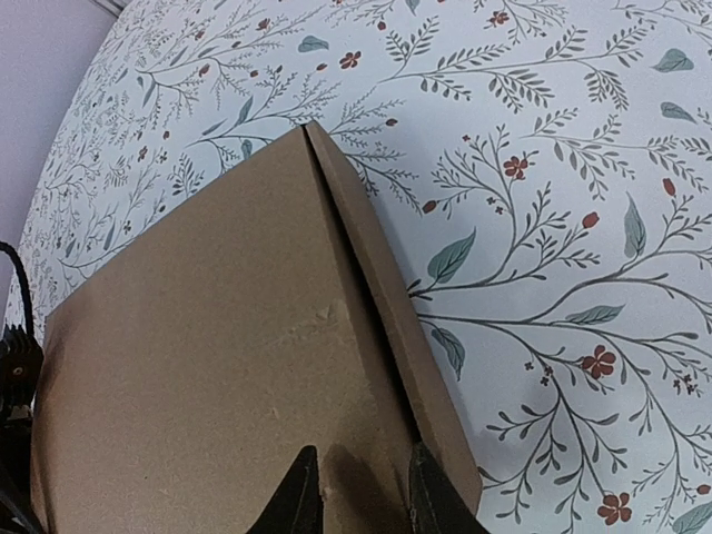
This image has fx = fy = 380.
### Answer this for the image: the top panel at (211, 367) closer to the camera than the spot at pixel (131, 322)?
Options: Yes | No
Yes

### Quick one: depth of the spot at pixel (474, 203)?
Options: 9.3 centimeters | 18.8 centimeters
18.8 centimeters

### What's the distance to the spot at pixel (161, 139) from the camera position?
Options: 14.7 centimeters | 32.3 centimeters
32.3 centimeters

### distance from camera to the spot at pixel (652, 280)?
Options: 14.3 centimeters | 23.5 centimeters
14.3 centimeters

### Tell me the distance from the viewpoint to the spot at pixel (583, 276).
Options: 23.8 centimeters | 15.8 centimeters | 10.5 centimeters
15.8 centimeters

